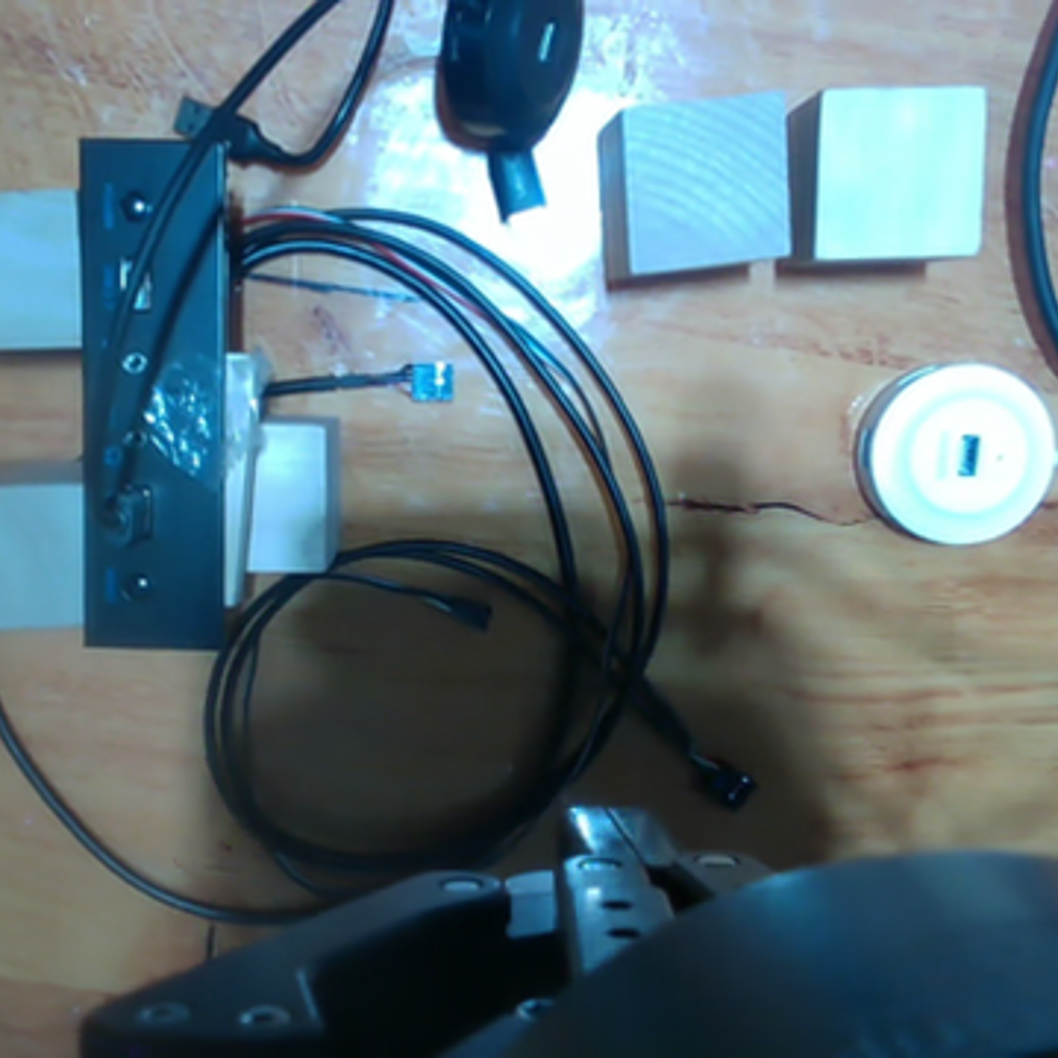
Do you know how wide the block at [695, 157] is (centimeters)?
approximately 5.4 cm
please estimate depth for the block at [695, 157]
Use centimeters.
approximately 40.0 cm
